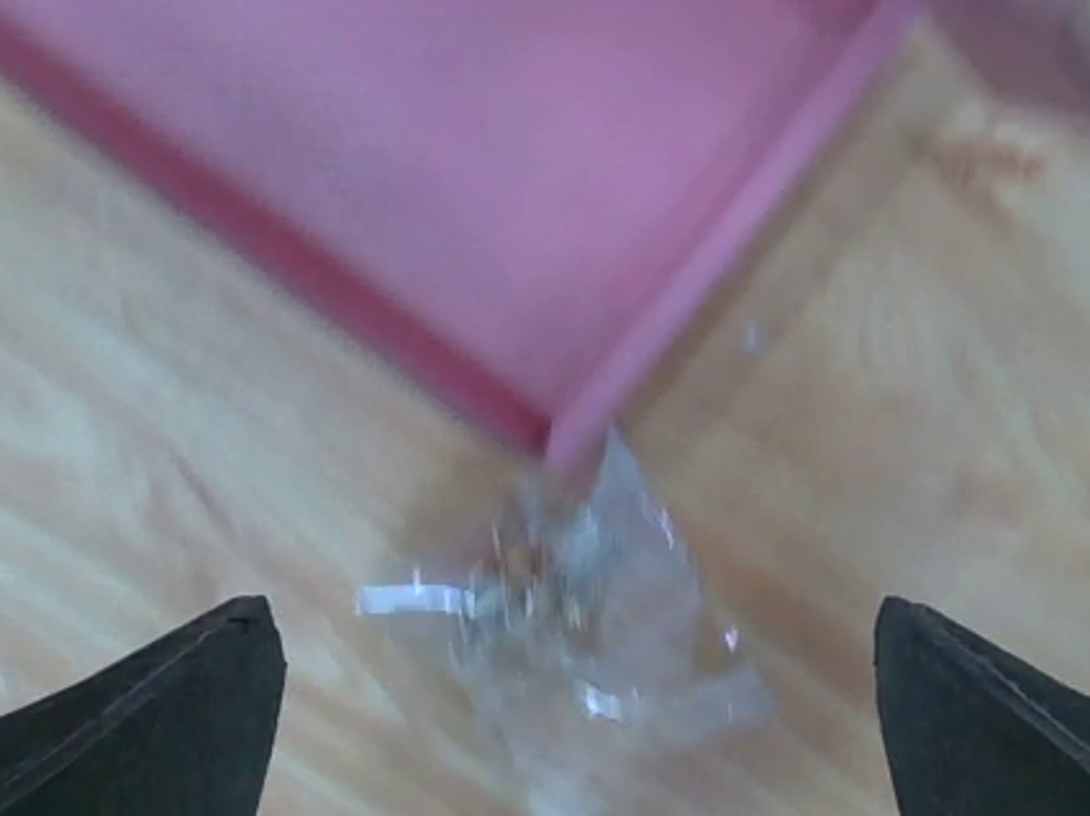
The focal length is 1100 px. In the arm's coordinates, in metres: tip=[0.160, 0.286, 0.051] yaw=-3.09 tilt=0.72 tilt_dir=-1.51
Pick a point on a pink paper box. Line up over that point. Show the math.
Pink paper box: pixel (488, 98)
Going straight down, the gripper lands at: (547, 574)
Offset right in the image ~ -0.009 m
Offset up in the image ~ 0.077 m
Image right, in the arm's axes = (cos(yaw), sin(yaw)) = (cos(-3.09), sin(-3.09)) = (-0.999, -0.052)
Image up, in the arm's axes = (-sin(yaw), cos(yaw)) = (0.052, -0.999)
Move = offset right * image right + offset up * image up = -0.009 * (-0.999, -0.052) + 0.077 * (0.052, -0.999) = (0.013, -0.076) m
Target = tip + move = (0.160, 0.286) + (0.013, -0.076) = (0.173, 0.210) m
Distance to move = sqrt(0.013**2 + (-0.076)**2) = 0.077 m
Lined up already (within 0.02 m)? 0.077 >= 0.02, so no
